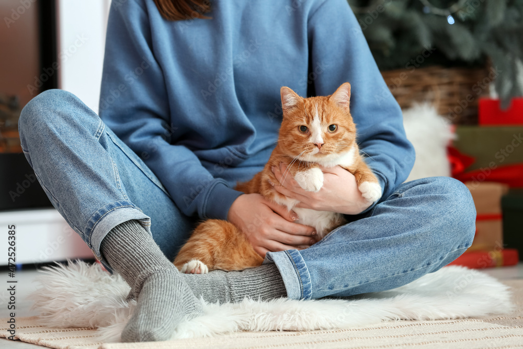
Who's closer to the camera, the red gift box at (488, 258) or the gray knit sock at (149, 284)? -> The gray knit sock, I think.
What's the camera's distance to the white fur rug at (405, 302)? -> 1.27 m, roughly.
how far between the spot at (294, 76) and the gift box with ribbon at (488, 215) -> I get 0.76 m.
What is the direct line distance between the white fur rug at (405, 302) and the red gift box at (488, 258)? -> Somewhere around 0.68 m.
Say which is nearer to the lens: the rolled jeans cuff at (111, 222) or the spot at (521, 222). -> Going with the rolled jeans cuff at (111, 222).
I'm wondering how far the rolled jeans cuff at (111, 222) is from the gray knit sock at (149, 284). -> About 0.12 m, straight-line.
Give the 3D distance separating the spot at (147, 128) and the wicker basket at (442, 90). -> approx 1.07 m
